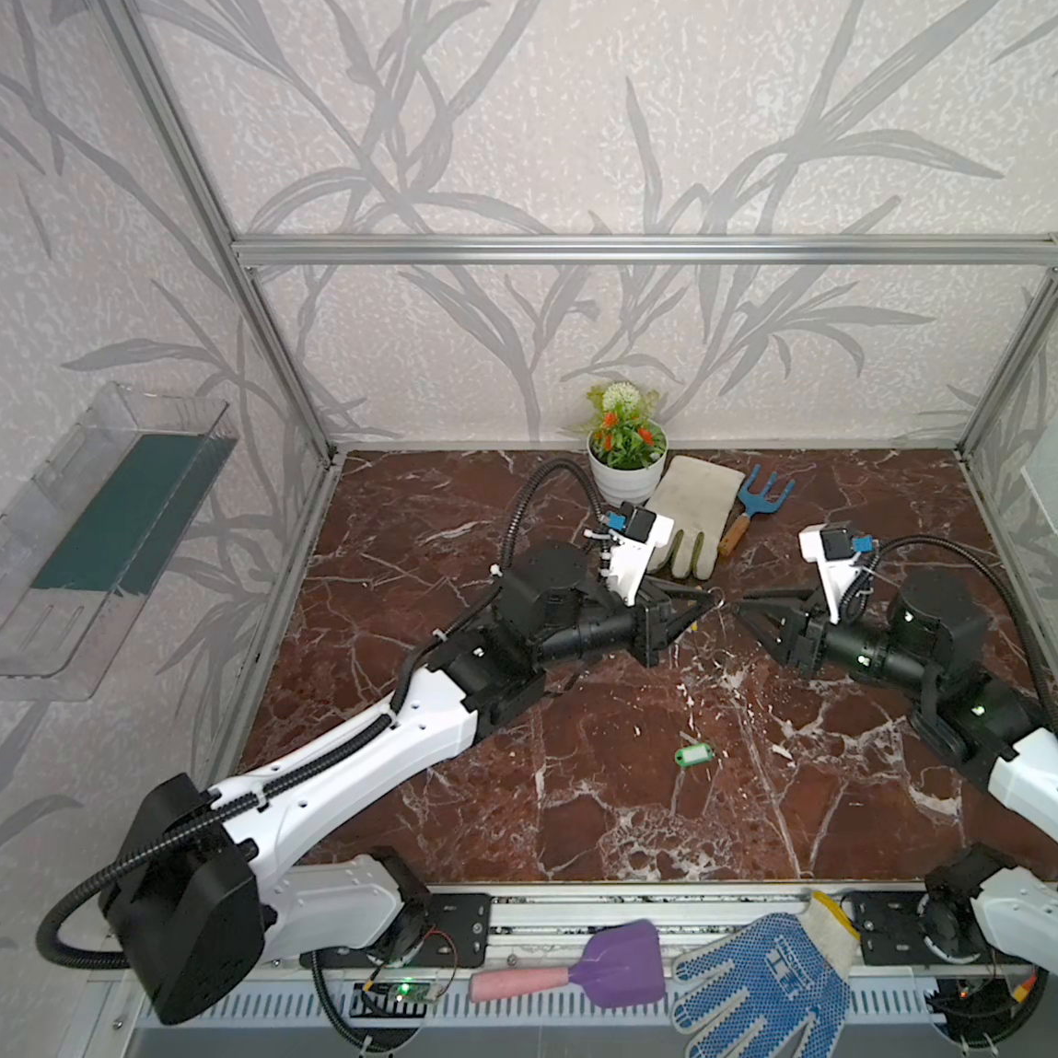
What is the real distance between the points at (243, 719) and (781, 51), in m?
1.106
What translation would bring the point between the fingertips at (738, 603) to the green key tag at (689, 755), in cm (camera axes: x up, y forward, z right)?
-22.0, 15.9, -3.5
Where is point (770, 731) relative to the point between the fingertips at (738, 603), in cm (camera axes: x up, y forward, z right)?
-19.7, 18.4, 7.5
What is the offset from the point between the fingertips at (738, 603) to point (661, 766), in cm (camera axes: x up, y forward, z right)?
-23.3, 15.4, -7.2
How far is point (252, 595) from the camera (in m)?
1.059
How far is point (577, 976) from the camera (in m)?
0.718
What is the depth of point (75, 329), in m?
0.718
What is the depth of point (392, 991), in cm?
71.5
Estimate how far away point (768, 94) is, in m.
0.843
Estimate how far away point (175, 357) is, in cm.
88.5
